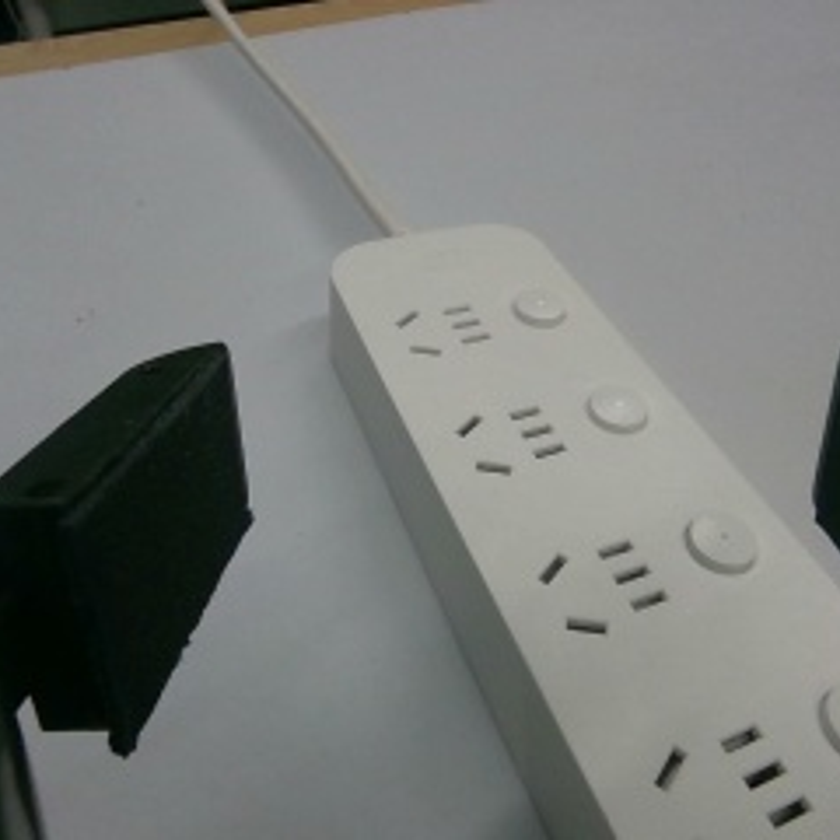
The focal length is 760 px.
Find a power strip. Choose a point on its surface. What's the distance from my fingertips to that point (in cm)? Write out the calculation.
Where the fingertips would meet: at (513, 387), depth: about 10.8 cm
Power strip: at (712, 708), depth: about 13.4 cm
Ahead = object depth - fingertip depth = 13.4 - 10.8 = 2.6 cm
Right of the fingertips: about 3.6 cm
Down from the fingertips: about 5.6 cm
Straight-line distance = sqrt(ahead^2 + right^2 + down^2) = sqrt(2.6^2 + 3.6^2 + 5.6^2) = 7.1 cm
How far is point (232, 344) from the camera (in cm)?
23.8
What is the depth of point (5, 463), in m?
0.198
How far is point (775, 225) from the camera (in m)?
0.320
